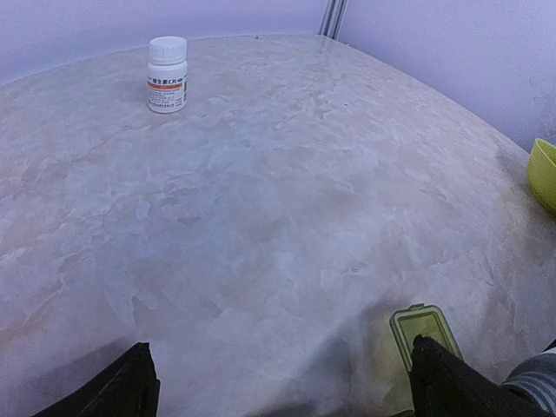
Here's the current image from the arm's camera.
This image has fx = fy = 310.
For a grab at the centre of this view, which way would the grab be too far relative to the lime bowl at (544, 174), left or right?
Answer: left
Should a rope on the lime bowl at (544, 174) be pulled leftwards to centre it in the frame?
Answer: yes
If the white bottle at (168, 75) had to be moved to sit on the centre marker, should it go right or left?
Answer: right
